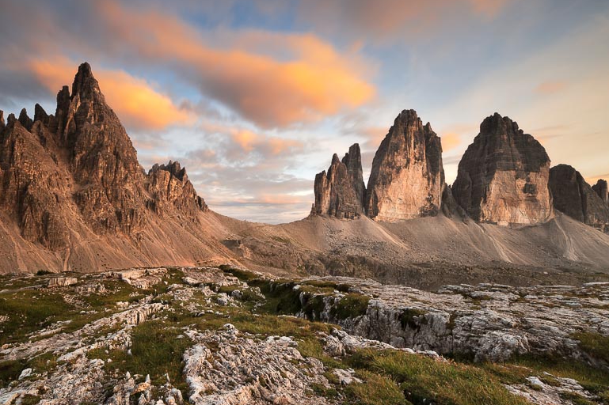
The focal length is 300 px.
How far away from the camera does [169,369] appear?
15172 millimetres

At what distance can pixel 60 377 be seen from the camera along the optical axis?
13662 millimetres

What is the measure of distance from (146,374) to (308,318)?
2949 cm

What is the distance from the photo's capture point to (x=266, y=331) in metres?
24.5

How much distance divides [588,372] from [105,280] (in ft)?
211

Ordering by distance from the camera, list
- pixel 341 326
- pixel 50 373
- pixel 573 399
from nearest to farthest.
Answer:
pixel 50 373 < pixel 573 399 < pixel 341 326

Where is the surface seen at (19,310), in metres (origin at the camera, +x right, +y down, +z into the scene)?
(-35.64, 13.88, 31.52)

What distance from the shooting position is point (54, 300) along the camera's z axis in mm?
37514

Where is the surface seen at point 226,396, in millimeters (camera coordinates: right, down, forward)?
(-3743, 9267, 12814)

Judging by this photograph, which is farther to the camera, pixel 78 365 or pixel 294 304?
pixel 294 304

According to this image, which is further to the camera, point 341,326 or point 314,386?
point 341,326

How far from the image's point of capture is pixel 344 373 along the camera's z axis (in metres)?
17.7

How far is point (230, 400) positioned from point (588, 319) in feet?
127

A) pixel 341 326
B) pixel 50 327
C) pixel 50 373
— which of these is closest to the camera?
pixel 50 373

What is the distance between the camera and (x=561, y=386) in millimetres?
19472

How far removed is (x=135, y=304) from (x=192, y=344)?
26345 mm

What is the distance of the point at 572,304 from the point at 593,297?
20.0 meters

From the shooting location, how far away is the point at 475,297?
183ft

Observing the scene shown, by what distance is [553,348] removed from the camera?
88.7 ft

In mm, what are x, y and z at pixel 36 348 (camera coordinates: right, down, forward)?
(-20114, 11163, 18772)

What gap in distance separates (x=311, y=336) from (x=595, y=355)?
71.4ft

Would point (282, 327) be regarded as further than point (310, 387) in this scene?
Yes

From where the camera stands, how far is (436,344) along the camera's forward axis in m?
30.1
